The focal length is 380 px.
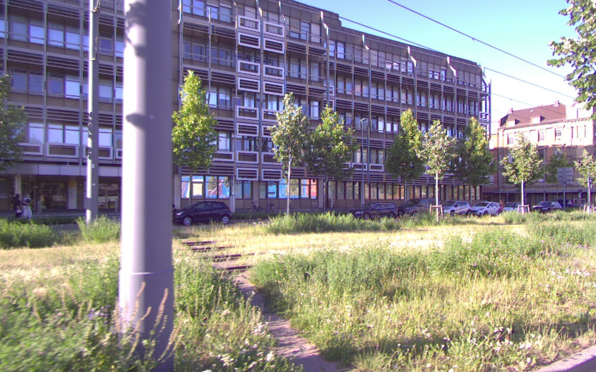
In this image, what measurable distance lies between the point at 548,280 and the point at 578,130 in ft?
273

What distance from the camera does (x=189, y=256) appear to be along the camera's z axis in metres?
7.43

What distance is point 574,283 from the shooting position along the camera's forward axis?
578 cm

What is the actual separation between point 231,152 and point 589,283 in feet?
104

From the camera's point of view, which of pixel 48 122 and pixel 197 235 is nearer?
pixel 197 235

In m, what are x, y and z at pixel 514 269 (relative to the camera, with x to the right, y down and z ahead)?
(3.73, 1.39, 6.66)

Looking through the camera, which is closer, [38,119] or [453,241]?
[453,241]

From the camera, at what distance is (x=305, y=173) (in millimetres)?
39085

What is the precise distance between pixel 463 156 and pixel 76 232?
3983cm

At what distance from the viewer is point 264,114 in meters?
38.1

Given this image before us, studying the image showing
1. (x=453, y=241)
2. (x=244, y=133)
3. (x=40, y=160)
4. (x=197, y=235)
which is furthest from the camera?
(x=244, y=133)

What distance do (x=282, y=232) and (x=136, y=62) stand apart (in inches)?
404

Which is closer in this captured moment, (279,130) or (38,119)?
(279,130)

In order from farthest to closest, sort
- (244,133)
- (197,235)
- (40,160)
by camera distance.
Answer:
1. (244,133)
2. (40,160)
3. (197,235)

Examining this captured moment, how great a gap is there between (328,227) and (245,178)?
23237mm

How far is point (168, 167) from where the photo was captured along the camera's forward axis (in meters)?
2.74

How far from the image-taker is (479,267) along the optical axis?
634cm

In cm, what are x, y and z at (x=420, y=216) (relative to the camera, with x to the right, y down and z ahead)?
(621, 150, 1950)

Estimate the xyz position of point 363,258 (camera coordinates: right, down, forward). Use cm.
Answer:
(103, 111, 610)

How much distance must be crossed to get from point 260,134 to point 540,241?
3173cm

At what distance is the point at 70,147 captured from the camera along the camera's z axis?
3195cm

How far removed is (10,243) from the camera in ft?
32.4

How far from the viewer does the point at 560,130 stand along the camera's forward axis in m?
74.7
